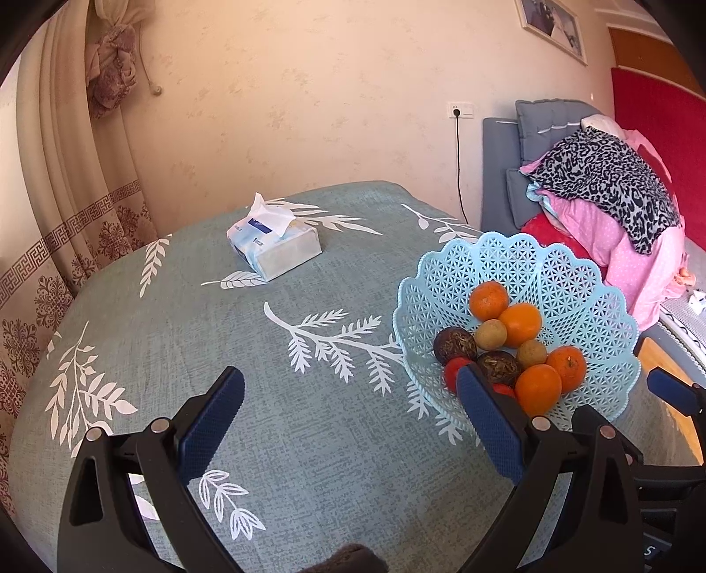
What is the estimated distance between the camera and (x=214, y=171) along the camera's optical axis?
923 mm

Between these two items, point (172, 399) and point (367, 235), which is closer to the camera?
point (172, 399)

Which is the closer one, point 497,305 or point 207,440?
point 207,440

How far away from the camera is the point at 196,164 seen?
87.8 centimetres

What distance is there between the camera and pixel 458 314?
0.24 metres

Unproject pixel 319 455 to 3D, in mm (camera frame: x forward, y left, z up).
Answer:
(166, 22, -116)

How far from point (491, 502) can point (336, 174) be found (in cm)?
119.0

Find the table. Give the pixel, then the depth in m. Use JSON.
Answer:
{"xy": [274, 353], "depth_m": 0.246}

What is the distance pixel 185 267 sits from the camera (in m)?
0.39

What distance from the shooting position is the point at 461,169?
50.70 inches

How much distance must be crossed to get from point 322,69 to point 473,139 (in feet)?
2.87

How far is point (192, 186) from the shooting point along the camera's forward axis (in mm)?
917

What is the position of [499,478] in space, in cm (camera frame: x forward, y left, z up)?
(12.9, -10.0, -12.6)

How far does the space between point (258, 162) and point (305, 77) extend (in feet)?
1.35

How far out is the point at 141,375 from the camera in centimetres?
22.9

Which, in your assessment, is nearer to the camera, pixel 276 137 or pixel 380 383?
pixel 380 383

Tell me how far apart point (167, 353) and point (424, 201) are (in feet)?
4.38

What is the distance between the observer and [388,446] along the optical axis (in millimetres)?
166
